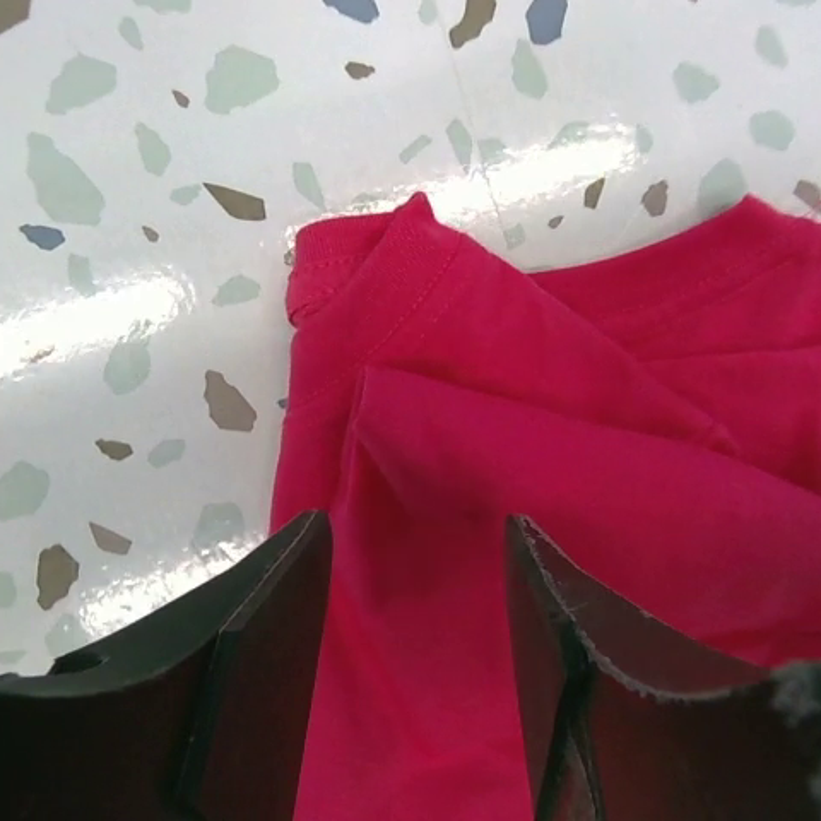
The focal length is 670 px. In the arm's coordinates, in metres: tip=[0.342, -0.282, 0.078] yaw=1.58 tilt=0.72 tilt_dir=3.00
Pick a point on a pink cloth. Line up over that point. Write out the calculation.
Pink cloth: pixel (712, 406)
Spot straight below the gripper: (404, 489)
Gap right in the picture ≈ 0.099 m
Gap up in the picture ≈ 0.018 m
Picture right, in the arm's axes = (cos(yaw), sin(yaw)) = (cos(1.58), sin(1.58)) = (-0.009, 1.000)
Picture up, in the arm's axes = (-sin(yaw), cos(yaw)) = (-1.000, -0.009)
Move = gap right × picture right + gap up × picture up = 0.099 × (-0.009, 1.000) + 0.018 × (-1.000, -0.009) = (-0.019, 0.099) m
Goal = tip + move = (0.342, -0.282) + (-0.019, 0.099) = (0.323, -0.183) m
Length of the move = √((-0.019)² + 0.099²) = 0.101 m
Lined up to begin with (within 0.02 m)? 0.101 ≥ 0.02, so no
